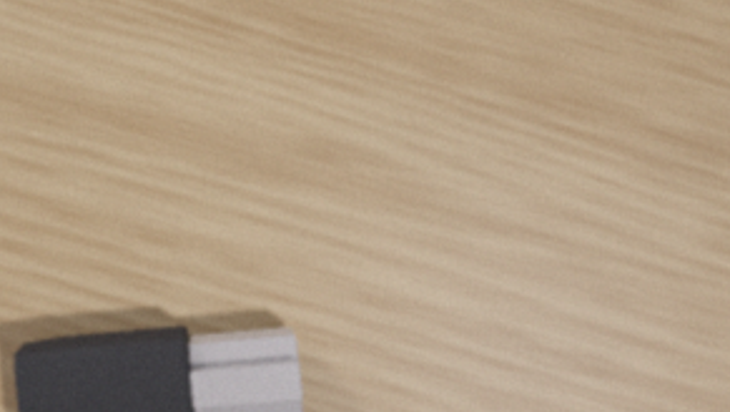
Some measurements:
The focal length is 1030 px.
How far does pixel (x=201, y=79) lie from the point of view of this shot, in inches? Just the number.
6
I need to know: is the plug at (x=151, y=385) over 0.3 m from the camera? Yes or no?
no
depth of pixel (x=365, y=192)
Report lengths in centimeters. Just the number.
15
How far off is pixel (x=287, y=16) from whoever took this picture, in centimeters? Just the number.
15
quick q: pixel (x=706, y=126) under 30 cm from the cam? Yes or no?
yes
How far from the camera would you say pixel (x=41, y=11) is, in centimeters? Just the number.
14
